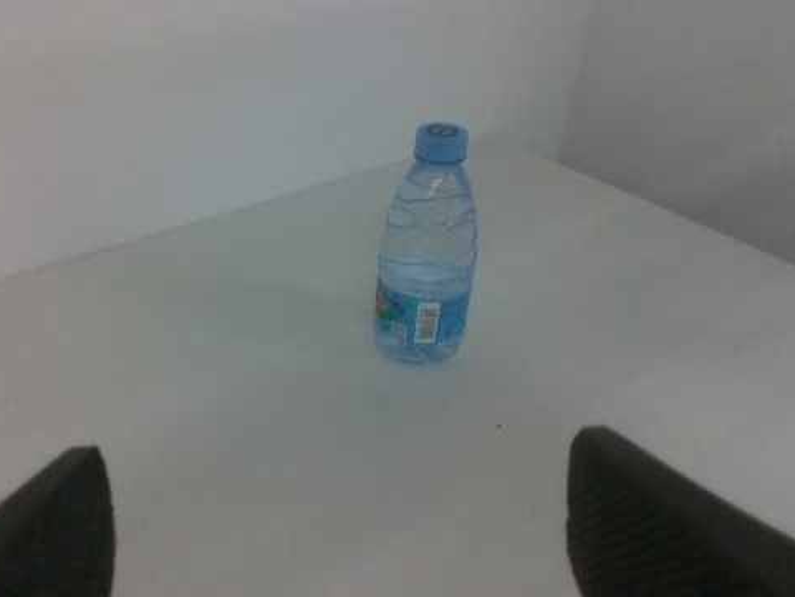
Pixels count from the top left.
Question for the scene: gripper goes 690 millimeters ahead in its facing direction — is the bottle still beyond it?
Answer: no
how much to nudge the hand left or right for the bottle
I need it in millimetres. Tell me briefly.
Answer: Best guess: 64 millimeters to the right.
